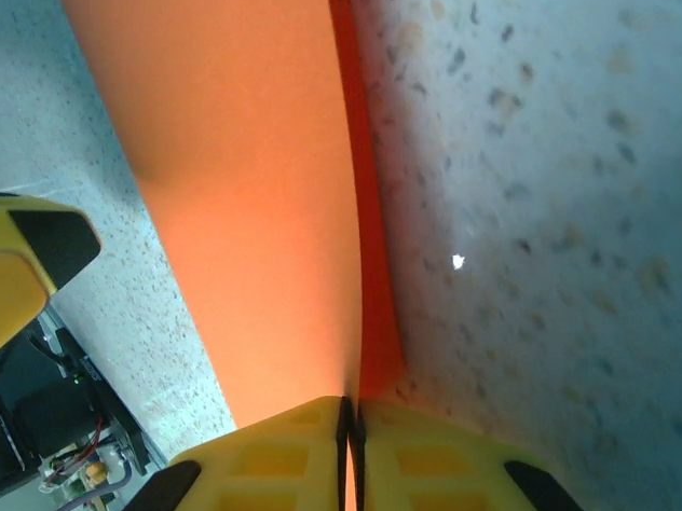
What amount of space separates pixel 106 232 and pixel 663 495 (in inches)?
9.41

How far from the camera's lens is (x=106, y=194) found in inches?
7.82

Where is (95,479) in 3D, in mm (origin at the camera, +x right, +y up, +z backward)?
(-261, -238, -444)

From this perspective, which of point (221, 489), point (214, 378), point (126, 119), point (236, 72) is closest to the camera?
point (221, 489)

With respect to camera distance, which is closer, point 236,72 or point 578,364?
point 578,364

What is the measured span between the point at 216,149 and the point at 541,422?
0.09m

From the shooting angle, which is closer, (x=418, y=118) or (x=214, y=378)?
(x=418, y=118)

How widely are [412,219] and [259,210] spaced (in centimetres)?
4.2

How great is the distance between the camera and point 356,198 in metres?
0.08

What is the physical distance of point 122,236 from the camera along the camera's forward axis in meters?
0.20

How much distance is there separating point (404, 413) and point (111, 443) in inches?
18.56

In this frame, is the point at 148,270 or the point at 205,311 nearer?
the point at 205,311

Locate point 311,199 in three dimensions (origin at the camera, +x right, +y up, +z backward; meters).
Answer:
(-0.006, 0.011, -0.087)

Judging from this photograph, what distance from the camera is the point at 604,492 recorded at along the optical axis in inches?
2.64

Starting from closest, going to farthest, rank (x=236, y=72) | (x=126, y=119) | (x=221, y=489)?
(x=221, y=489) → (x=236, y=72) → (x=126, y=119)

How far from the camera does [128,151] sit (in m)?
0.15

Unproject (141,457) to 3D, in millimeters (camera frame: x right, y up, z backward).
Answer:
(-184, -187, -386)

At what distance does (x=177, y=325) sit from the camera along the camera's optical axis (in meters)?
0.19

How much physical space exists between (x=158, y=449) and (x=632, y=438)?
368 millimetres

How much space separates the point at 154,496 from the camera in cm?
5.4

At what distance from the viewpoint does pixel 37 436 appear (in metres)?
0.38

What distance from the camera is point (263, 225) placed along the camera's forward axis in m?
0.10

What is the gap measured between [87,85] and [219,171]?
0.328 ft
